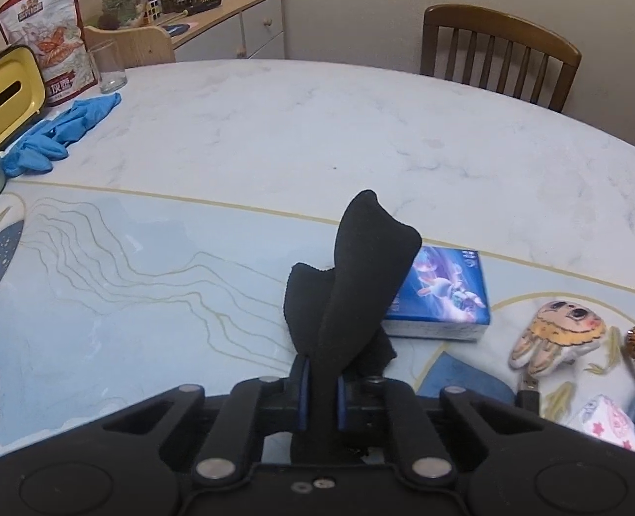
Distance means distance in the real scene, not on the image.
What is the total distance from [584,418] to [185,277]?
0.897 feet

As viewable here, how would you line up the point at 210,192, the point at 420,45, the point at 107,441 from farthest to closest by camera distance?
the point at 420,45 → the point at 210,192 → the point at 107,441

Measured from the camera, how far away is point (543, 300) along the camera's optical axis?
0.716ft

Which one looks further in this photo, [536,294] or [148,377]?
[536,294]

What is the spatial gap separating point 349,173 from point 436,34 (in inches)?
31.98

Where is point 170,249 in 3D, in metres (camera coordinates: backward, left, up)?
(-0.255, 0.108, 0.007)

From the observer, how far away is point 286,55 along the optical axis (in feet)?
3.613

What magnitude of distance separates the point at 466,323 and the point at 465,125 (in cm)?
26.7

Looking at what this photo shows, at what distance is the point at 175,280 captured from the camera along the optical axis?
23.7cm

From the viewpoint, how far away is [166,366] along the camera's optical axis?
0.646ft

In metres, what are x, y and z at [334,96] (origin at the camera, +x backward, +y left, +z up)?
(-0.399, -0.019, 0.188)

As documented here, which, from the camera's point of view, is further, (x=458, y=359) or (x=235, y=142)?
(x=235, y=142)

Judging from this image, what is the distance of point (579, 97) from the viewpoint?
0.890 metres

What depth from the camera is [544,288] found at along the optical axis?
0.737 feet

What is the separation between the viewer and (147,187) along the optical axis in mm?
305

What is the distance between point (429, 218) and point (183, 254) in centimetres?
18.4

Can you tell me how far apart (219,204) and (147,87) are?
33.8 cm

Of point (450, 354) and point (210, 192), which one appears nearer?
point (450, 354)

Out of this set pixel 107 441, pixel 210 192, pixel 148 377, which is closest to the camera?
pixel 107 441

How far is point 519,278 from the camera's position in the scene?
0.757 feet

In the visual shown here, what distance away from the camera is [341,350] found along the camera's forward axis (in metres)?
0.133

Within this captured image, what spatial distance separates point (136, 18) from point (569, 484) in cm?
98.0

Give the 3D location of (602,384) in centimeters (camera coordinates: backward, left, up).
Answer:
(-17.4, -18.5, -7.9)
